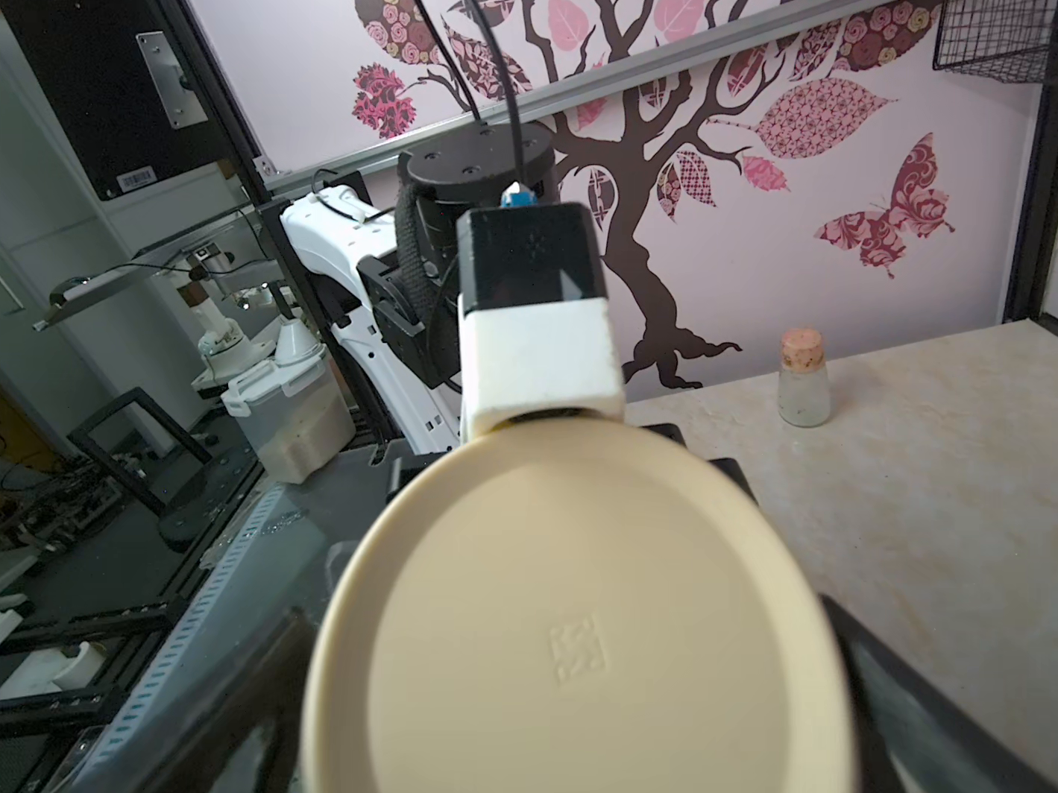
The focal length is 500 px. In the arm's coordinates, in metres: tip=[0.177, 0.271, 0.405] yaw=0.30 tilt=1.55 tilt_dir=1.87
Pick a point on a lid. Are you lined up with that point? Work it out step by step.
Lid: at (575, 646)
Where the gripper would land if lowered vertically: (558, 631)
Gap right in the image ≈ 0.006 m
Gap up in the image ≈ -0.014 m
Image right, in the arm's axes = (cos(yaw), sin(yaw)) = (cos(0.30), sin(0.30)) = (0.955, 0.296)
Image up, in the arm's axes = (-sin(yaw), cos(yaw)) = (-0.296, 0.955)
Move = gap right × image right + gap up × image up = 0.006 × (0.955, 0.296) + (-0.014) × (-0.296, 0.955) = (0.010, -0.012) m
New position = tip + move = (0.177, 0.271) + (0.010, -0.012) = (0.187, 0.259) m
Length of the move = √(0.010² + (-0.012)²) = 0.016 m
Lined up (within 0.02 m)? 0.016 < 0.02, so yes
